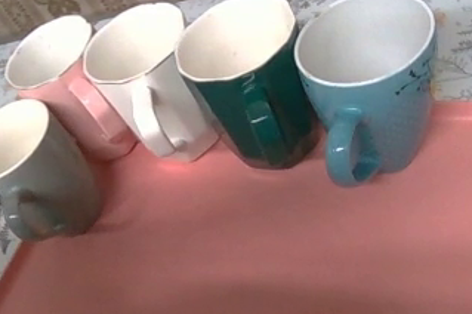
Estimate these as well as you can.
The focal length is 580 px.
<question>Ignore everything else; how wide is the dark green mug located at (237,49)? Roughly is fine.</question>
<answer>Around 0.07 m</answer>
<question>Range to the pink tray? Roughly is fine.</question>
<answer>Around 0.37 m</answer>
<question>what depth is the teal mug located at (364,57) at
Roughly is fine.</question>
<answer>Around 0.38 m</answer>
<question>Where along the depth axis is the dark green mug located at (237,49), counting from the camera? Roughly is fine.</question>
<answer>Around 0.41 m</answer>
